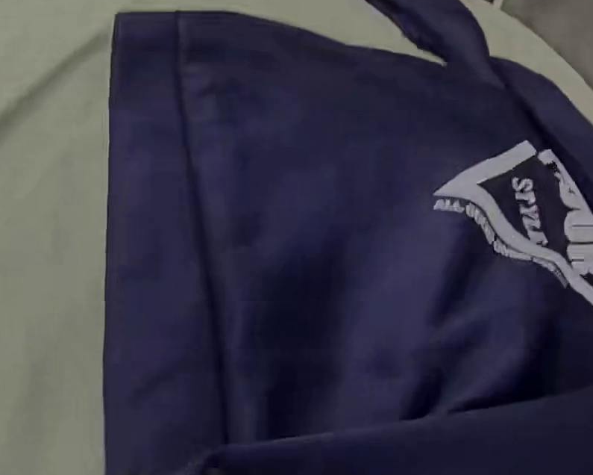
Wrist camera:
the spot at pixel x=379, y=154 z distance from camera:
0.252 m
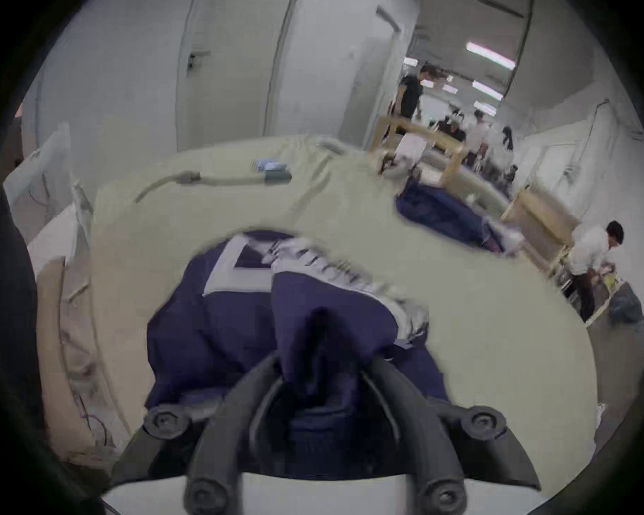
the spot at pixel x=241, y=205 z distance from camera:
0.342 m
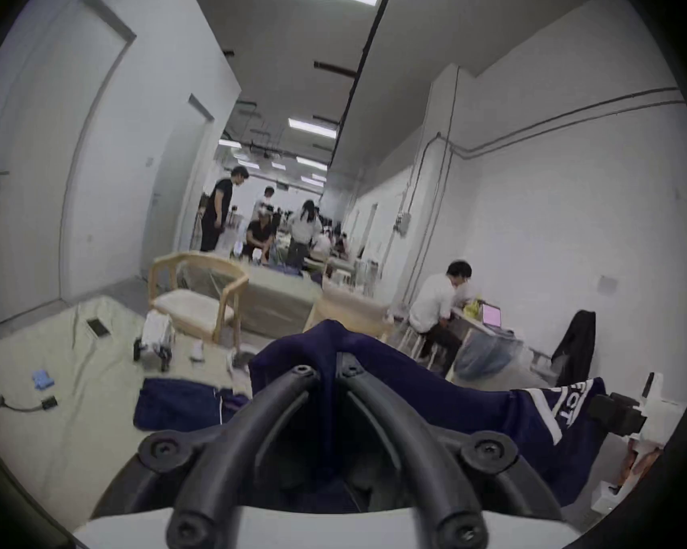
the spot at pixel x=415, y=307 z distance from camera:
2.173 m
